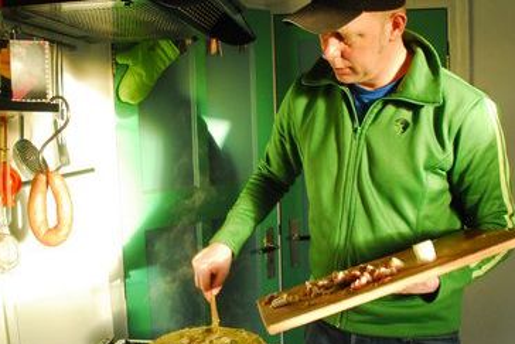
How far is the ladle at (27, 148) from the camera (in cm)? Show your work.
Endpoints: (61, 95), (27, 174)
True span ~ 24.0 cm
Span in pixels = sqrt((61 - 27)**2 + (174 - 95)**2) = 86 px
Focal length ~ 600 px
Distance from the camera = focal length * true span / span in pixels = 600 * 24.0 / 86 = 167.4 cm
